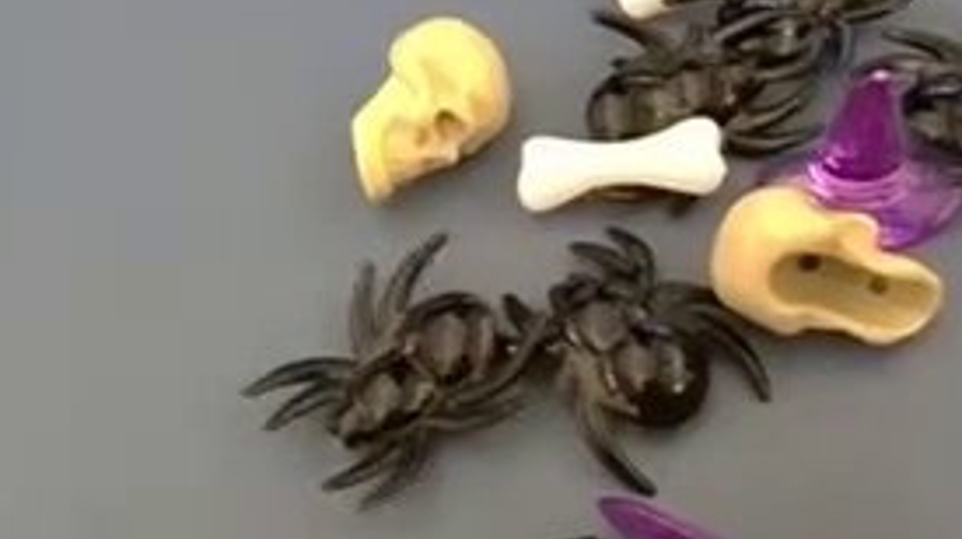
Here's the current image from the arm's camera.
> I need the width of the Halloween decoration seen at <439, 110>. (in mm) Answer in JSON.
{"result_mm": 21}
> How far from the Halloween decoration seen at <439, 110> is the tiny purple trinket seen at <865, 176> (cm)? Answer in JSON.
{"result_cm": 5.0}
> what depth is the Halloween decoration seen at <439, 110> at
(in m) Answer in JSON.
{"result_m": 0.135}
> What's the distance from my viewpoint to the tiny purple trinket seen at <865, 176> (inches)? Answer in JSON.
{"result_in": 5.0}
